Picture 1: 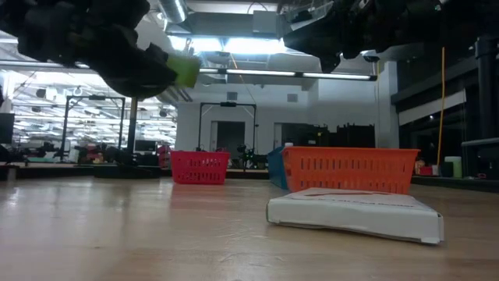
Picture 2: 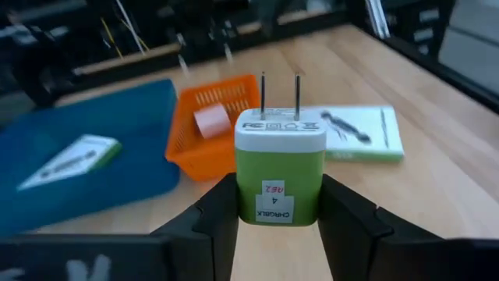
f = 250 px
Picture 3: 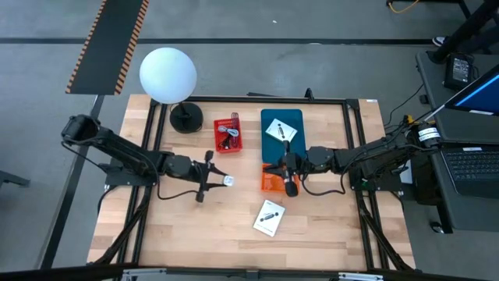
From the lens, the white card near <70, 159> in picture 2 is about 364 millimetres away.
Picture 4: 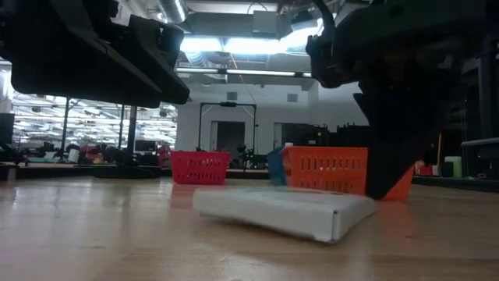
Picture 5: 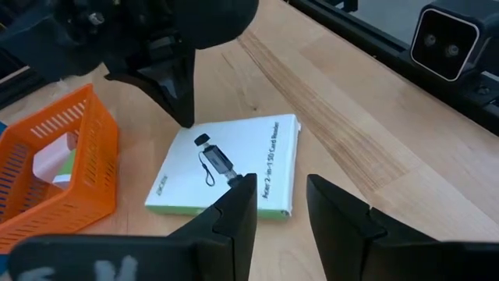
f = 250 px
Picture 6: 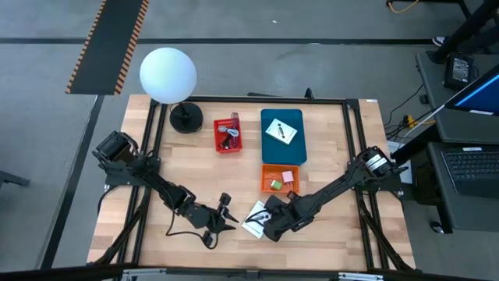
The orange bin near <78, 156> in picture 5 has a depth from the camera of 202 millimetres.
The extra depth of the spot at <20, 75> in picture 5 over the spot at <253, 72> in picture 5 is 212 millimetres.
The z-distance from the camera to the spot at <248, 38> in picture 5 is 341 millimetres.
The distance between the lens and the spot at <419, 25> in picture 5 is 176 millimetres.
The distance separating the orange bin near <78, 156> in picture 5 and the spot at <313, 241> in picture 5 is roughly 191 millimetres.
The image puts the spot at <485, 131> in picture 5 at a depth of 170 millimetres.
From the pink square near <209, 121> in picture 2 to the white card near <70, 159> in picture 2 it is 213 millimetres.
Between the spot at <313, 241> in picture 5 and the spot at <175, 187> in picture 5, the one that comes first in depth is the spot at <313, 241> in picture 5.
